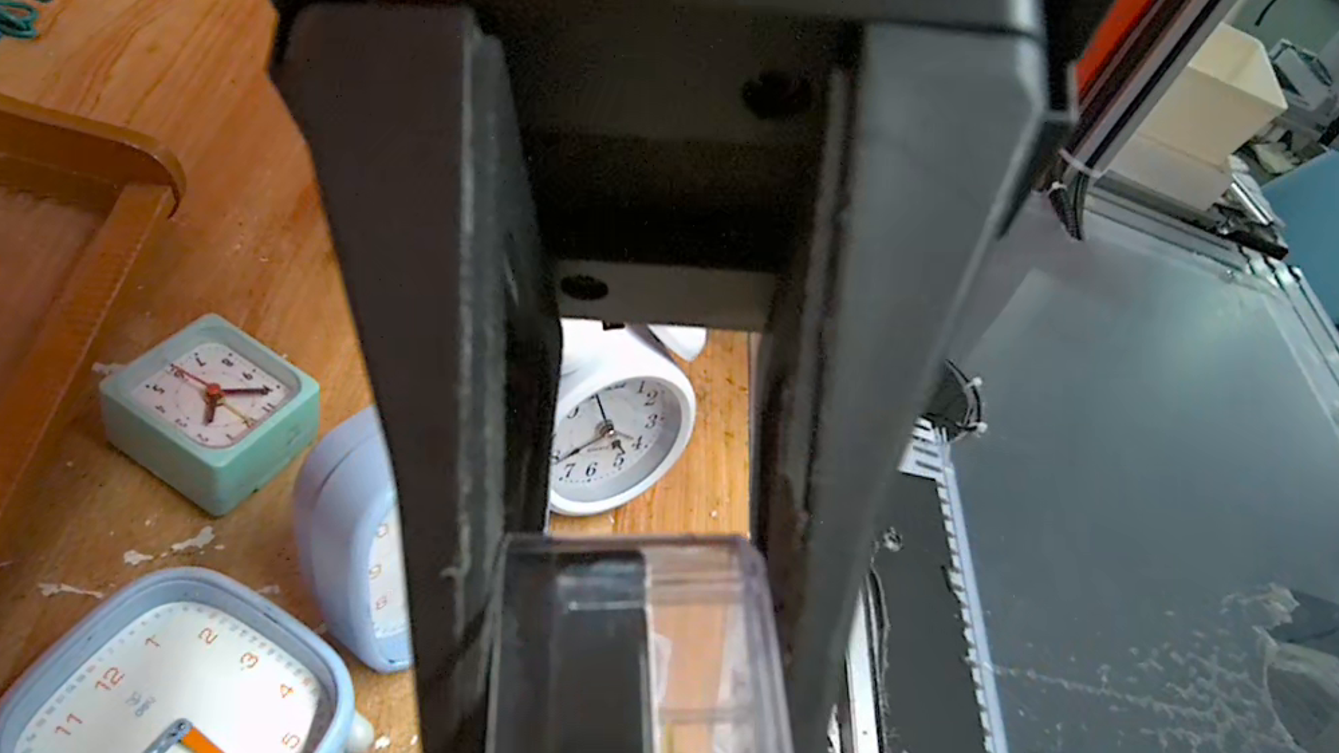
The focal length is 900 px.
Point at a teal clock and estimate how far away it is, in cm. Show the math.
Location: (208, 406)
Endpoints: (161, 477), (258, 341)
Span in the image = sqrt((258 - 161)^2 + (477 - 341)^2) = 167 px
Physical span ≈ 6.5 cm
Distance from the camera = focal length * physical span / span in the image = 900 * 6.5 / 167 = 35.0 cm
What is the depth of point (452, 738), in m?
0.10
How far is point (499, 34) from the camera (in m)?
0.10
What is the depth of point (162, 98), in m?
0.49
